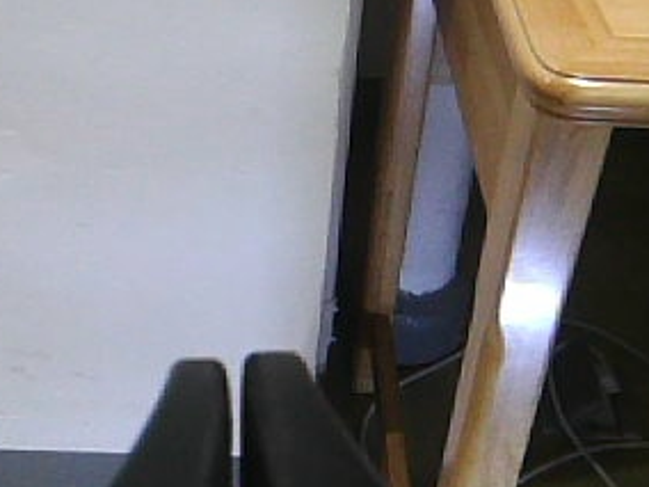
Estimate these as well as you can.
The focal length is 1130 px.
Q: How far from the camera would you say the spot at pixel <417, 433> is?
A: 1386 mm
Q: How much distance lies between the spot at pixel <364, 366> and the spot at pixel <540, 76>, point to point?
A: 840 mm
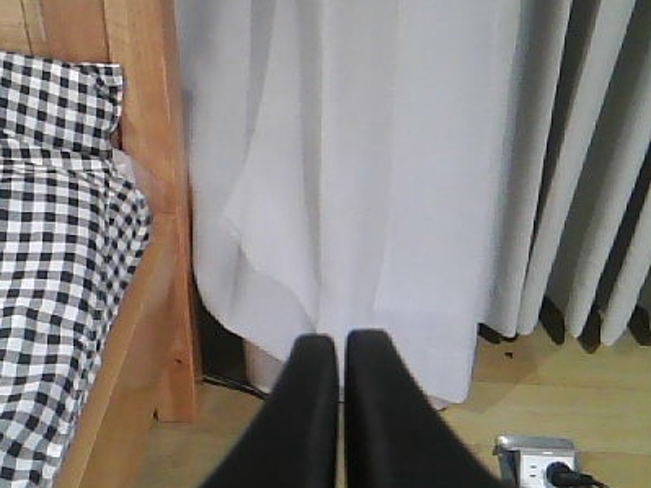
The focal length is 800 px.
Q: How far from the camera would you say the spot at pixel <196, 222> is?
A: 1098 mm
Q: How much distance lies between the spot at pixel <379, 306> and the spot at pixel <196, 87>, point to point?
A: 403 mm
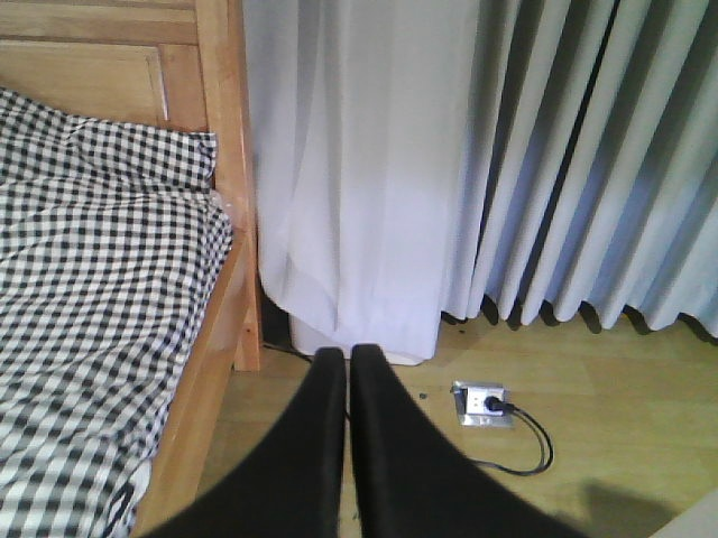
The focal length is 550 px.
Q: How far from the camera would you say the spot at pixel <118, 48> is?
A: 923 mm
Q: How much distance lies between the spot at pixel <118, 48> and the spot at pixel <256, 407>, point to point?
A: 789 mm
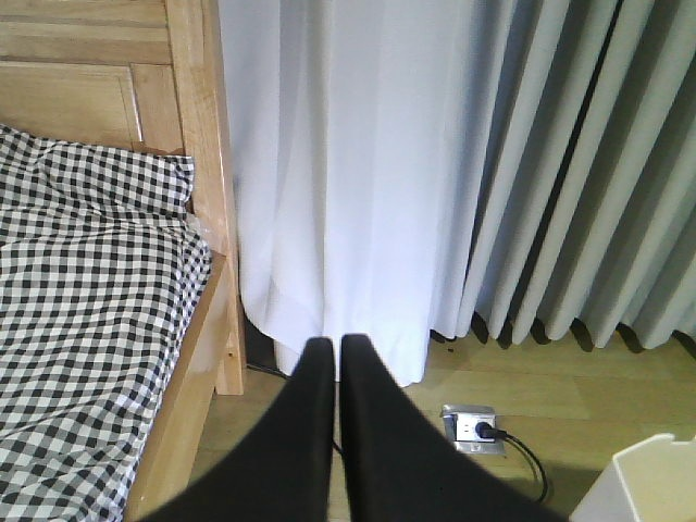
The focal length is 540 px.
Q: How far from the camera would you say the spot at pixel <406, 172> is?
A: 1015 mm
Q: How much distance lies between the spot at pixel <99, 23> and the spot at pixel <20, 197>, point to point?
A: 286 mm
